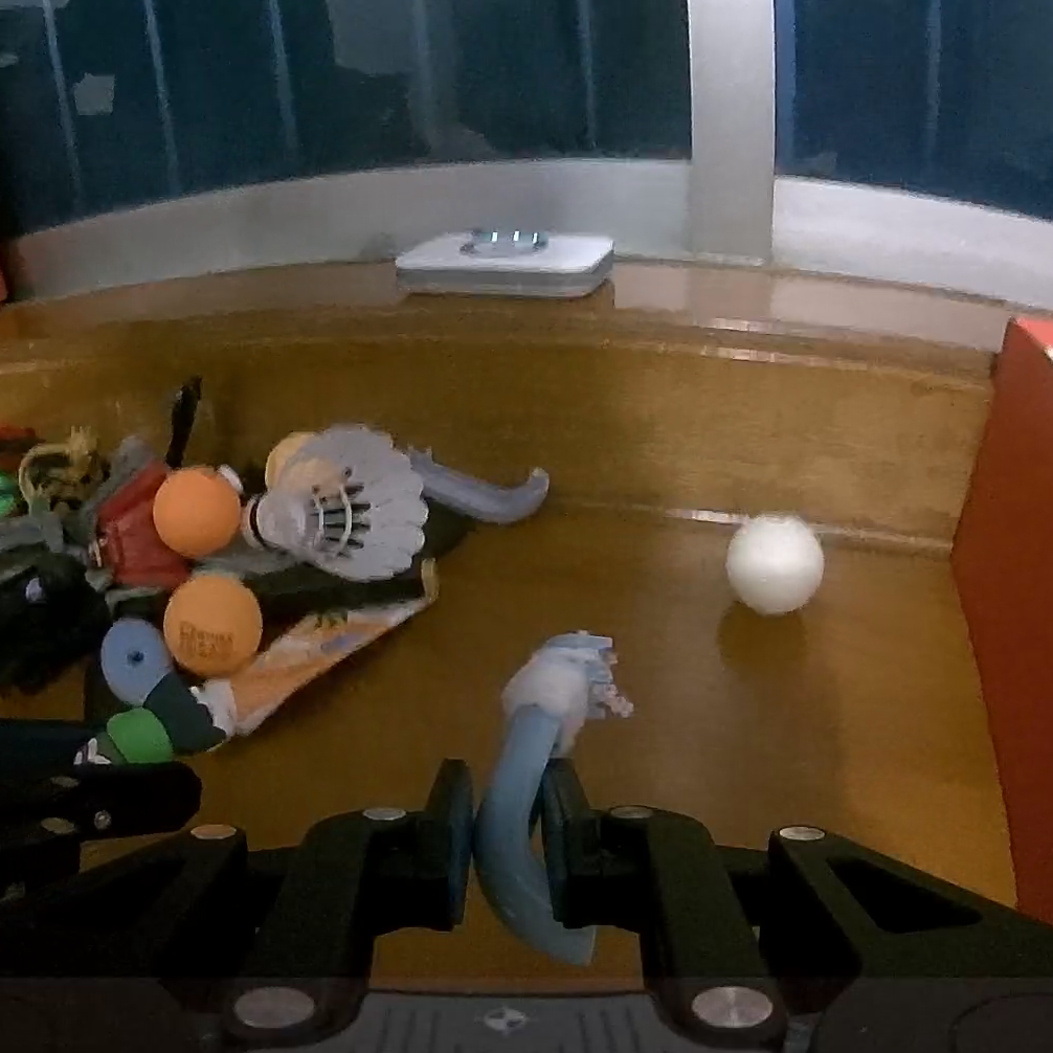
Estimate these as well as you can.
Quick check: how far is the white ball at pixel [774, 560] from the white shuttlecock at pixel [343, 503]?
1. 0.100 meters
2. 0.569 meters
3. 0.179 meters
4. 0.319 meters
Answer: 3
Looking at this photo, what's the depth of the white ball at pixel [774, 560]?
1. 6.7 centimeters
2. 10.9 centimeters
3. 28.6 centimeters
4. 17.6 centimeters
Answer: 3
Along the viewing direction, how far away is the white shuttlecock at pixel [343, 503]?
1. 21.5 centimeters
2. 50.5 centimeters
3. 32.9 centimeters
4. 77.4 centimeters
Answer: 3
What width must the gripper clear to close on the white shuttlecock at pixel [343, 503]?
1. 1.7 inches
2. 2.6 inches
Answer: 2
